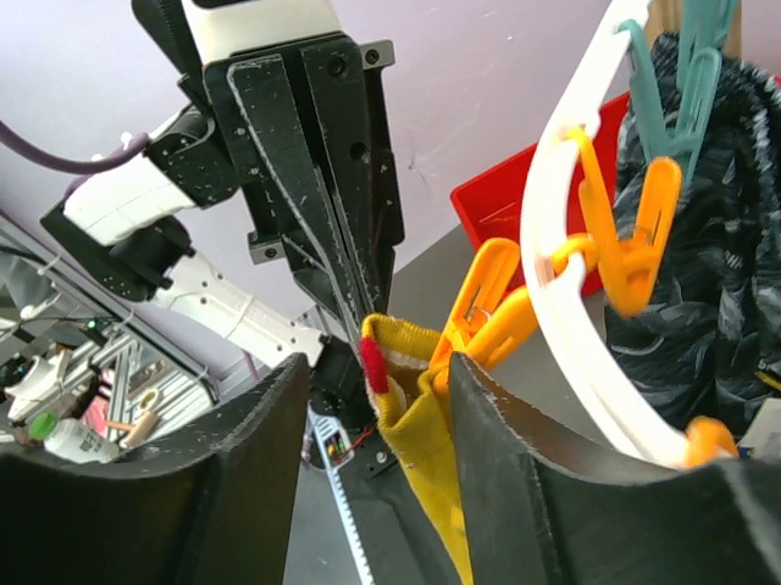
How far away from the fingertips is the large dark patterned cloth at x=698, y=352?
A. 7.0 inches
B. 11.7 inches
B.
